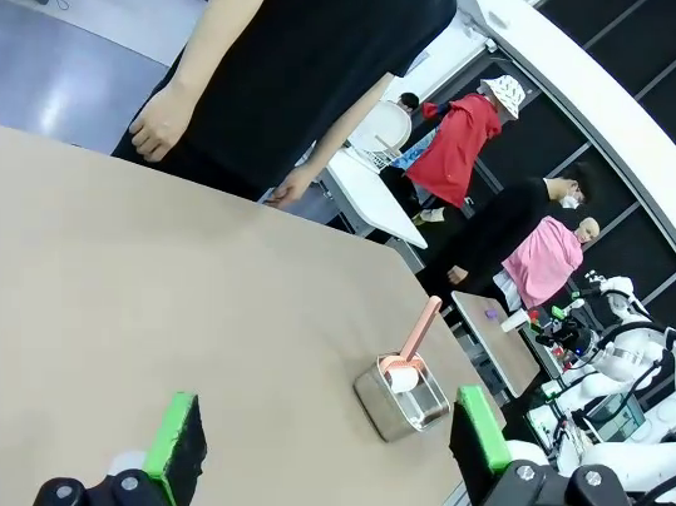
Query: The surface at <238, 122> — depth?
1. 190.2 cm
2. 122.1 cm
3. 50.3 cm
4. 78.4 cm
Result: 4
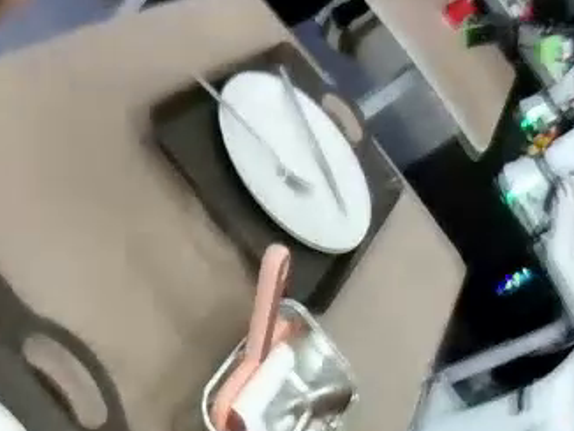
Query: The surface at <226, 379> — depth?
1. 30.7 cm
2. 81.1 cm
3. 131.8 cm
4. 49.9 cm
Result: 4
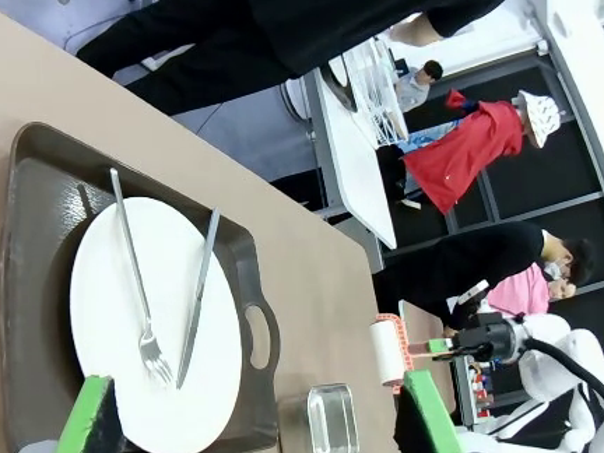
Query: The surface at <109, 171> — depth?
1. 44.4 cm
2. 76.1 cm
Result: 1
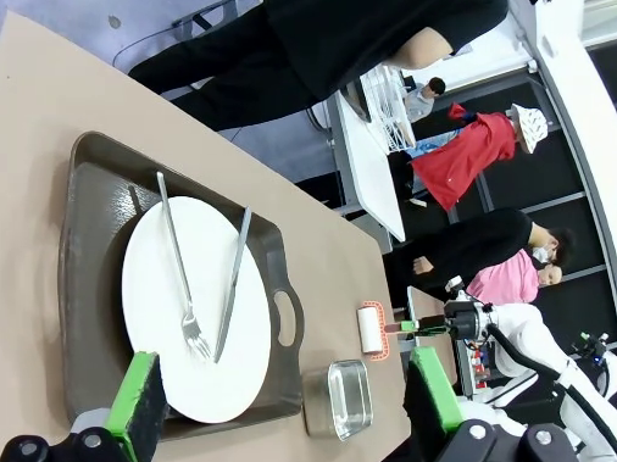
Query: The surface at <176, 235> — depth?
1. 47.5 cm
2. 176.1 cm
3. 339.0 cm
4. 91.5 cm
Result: 1
